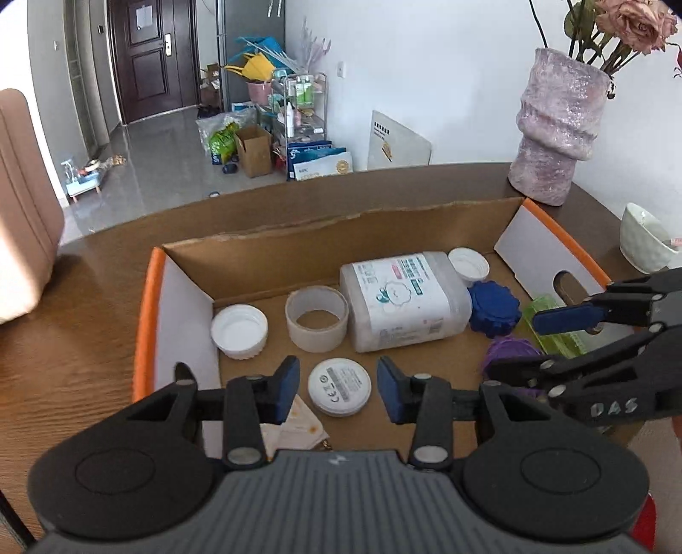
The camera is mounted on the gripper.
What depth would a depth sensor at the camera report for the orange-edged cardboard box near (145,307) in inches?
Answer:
6.1
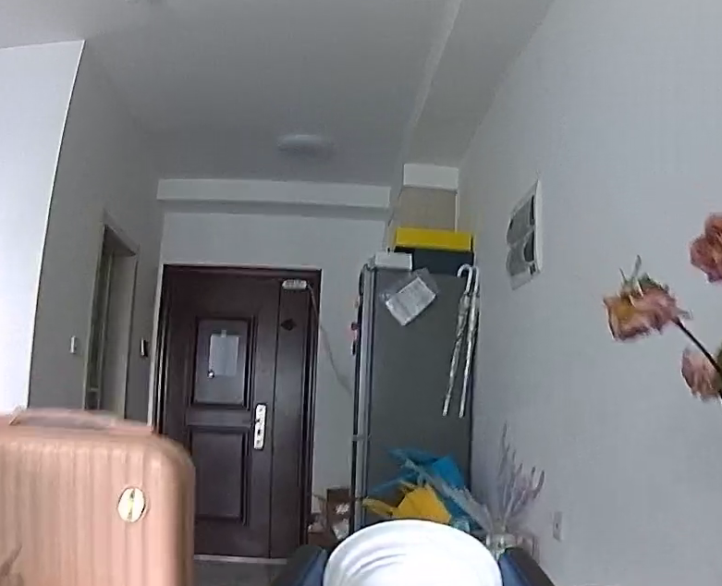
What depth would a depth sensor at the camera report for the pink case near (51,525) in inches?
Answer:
23.1
